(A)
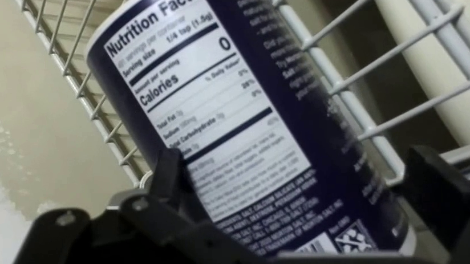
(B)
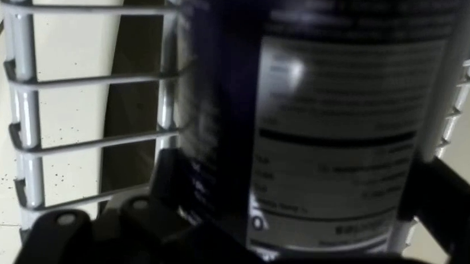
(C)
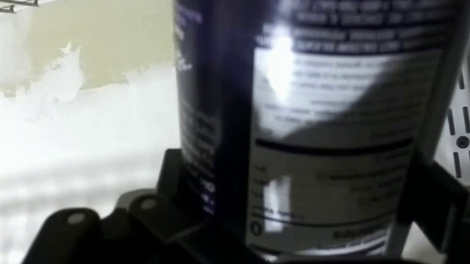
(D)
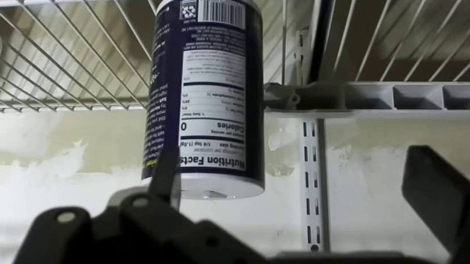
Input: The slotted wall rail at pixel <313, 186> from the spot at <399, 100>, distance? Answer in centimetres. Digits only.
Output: 13.7
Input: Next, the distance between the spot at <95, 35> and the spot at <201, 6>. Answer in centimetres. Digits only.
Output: 13.6
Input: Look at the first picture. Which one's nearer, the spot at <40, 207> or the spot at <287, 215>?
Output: spot at <287, 215>
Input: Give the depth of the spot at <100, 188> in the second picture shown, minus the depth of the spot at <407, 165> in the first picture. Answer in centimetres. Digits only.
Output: 28.9
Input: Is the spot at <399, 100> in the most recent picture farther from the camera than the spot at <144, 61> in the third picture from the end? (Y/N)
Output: Y
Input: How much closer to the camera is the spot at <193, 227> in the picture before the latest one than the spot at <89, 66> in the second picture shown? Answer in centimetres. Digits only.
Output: 23.9
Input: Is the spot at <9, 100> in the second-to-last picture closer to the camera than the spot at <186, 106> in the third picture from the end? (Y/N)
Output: N
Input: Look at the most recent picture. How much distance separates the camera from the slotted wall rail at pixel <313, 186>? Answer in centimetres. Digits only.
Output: 49.9
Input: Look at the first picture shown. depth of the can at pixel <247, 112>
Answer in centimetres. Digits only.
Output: 14.9
